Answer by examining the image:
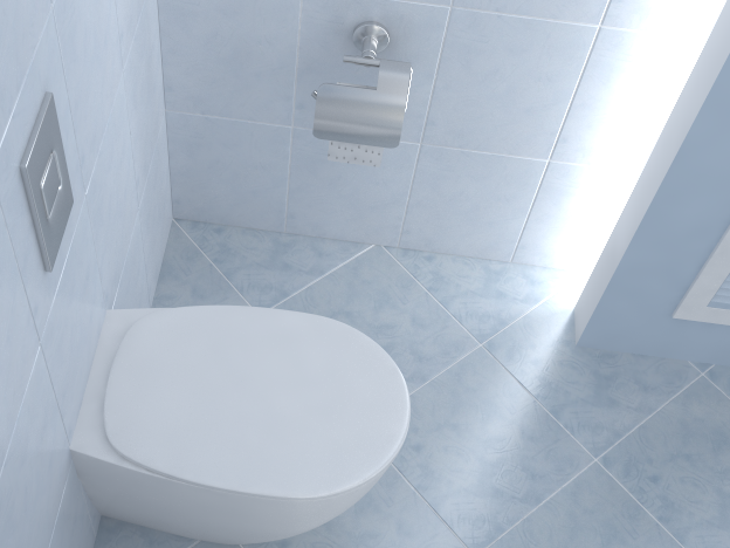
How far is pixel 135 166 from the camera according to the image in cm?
180

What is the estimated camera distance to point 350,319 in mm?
2195

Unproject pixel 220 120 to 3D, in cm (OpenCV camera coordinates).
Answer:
(-28, -30, 204)

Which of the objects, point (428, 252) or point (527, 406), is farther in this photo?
point (428, 252)

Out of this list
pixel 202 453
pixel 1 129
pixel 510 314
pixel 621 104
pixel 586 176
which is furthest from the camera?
pixel 510 314

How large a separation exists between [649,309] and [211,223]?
95 cm

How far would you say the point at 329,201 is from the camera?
221 cm

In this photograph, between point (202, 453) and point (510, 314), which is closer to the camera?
point (202, 453)

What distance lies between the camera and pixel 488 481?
6.58ft

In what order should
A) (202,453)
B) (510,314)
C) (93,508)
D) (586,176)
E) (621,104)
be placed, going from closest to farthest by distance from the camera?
(202,453) < (93,508) < (621,104) < (586,176) < (510,314)

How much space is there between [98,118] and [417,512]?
3.11 feet

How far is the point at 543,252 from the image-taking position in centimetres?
229

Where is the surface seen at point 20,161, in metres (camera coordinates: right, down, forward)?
(-0.38, -0.13, 1.15)

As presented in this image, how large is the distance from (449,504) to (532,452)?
0.69 feet

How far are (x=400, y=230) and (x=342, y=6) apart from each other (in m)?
0.60

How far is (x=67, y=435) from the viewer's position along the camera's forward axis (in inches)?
60.1

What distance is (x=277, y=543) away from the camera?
6.18 ft

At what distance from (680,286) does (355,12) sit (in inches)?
31.9

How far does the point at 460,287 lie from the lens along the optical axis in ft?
7.47

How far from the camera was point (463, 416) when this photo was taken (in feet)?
6.84

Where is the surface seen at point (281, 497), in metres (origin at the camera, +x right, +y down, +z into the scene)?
(-0.13, 0.33, 1.53)

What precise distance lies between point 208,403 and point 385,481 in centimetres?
51

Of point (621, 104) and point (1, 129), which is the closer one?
point (1, 129)
